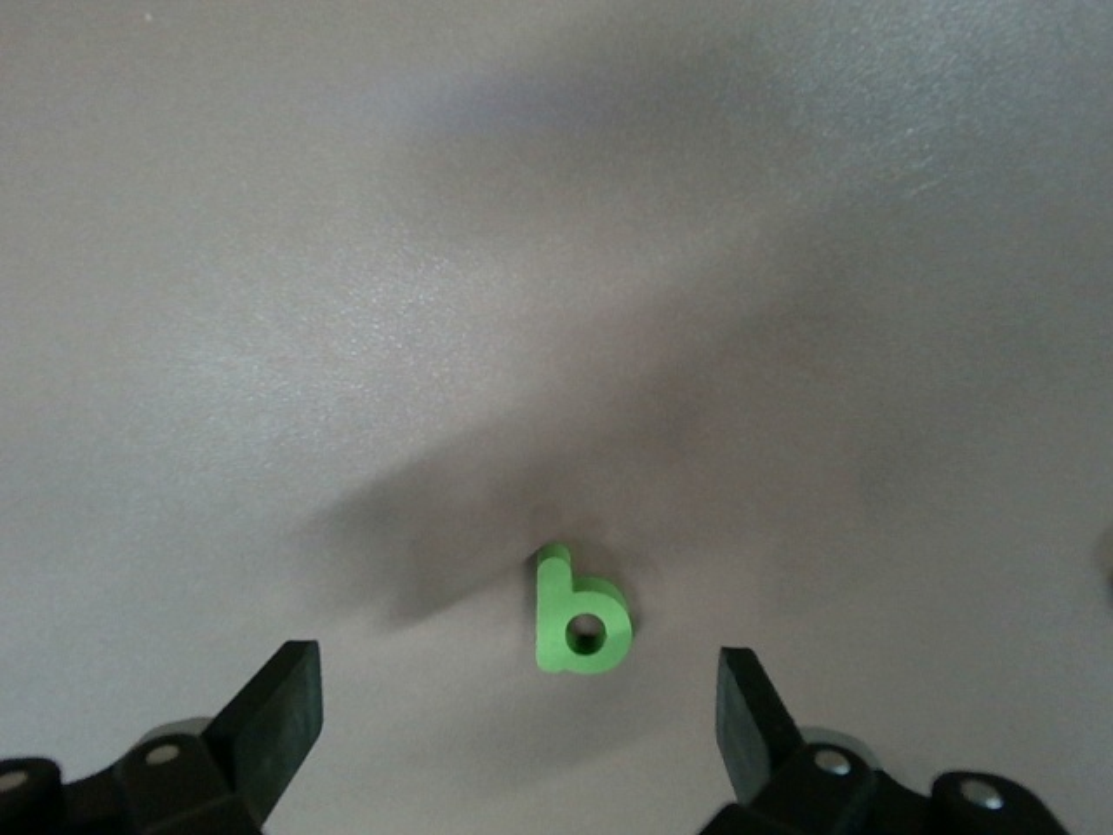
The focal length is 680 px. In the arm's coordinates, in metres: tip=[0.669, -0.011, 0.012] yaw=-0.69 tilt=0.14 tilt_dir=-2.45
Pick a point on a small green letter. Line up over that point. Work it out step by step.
Small green letter: pixel (566, 595)
Spot straight below the gripper: (525, 642)
Gap right in the image ~ 0.012 m
Gap up in the image ~ 0.017 m
Image right, in the arm's axes = (cos(yaw), sin(yaw)) = (cos(-0.69), sin(-0.69)) = (0.771, -0.637)
Image up, in the arm's axes = (-sin(yaw), cos(yaw)) = (0.637, 0.771)
Move = gap right * image right + gap up * image up = 0.012 * (0.771, -0.637) + 0.017 * (0.637, 0.771) = (0.020, 0.005) m
Goal = tip + move = (0.669, -0.011) + (0.020, 0.005) = (0.689, -0.006) m
Distance to move = sqrt(0.020**2 + 0.005**2) = 0.021 m
Already lined up (within 0.02 m)? 0.021 >= 0.02, so no
